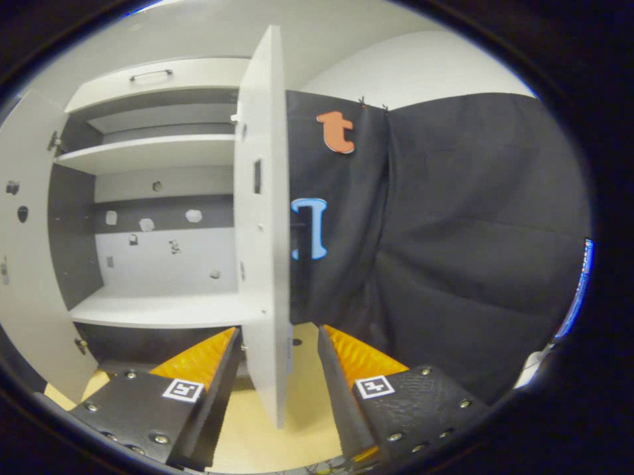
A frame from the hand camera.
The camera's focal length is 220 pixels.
Seen from the camera, of pixel x=443, y=293 and pixel x=360, y=329 the further one is pixel x=360, y=329.
Relative to the camera, pixel x=446, y=157 sits at a depth of 78.9 centimeters.
The direct distance between pixel x=368, y=317 and pixel x=446, y=157 works out to 115.3 centimeters.
Seen from the camera, pixel x=368, y=317 lies at a depth of 128.7 centimeters.
